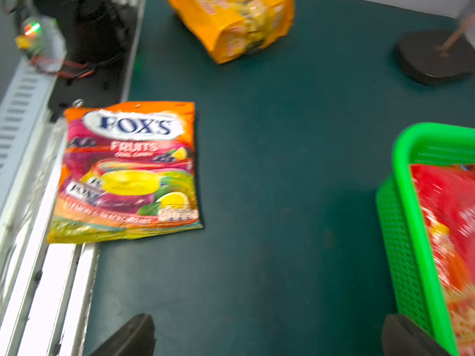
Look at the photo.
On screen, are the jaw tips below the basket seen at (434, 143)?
Yes.

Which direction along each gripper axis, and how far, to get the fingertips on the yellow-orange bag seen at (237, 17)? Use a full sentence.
In the gripper's frame, the offset from the fingertips to the yellow-orange bag seen at (237, 17) is 4.3 cm left, 14.9 cm up and 37.8 cm forward.

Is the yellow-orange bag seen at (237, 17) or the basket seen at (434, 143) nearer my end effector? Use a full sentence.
Relative to the fingertips, the closer of the yellow-orange bag seen at (237, 17) and the basket seen at (434, 143) is the basket.

